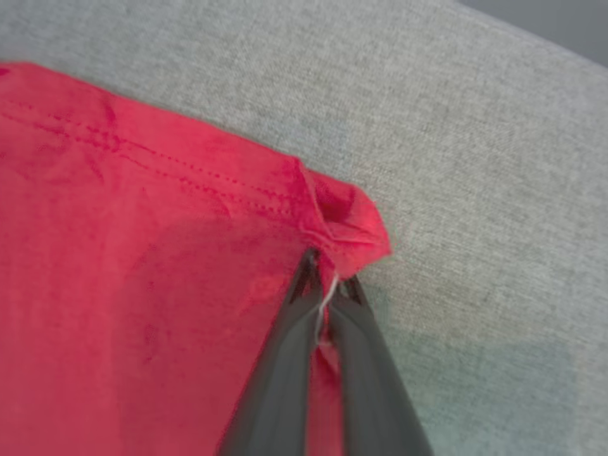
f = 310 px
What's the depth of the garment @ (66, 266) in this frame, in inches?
Around 4 inches.

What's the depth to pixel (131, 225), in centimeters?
Around 10 centimeters.

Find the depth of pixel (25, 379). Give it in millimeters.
Around 99 millimeters.

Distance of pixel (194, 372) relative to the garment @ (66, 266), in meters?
Around 0.05 meters.

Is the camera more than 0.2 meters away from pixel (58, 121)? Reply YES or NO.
NO.

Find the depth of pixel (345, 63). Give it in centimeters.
Around 11 centimeters.

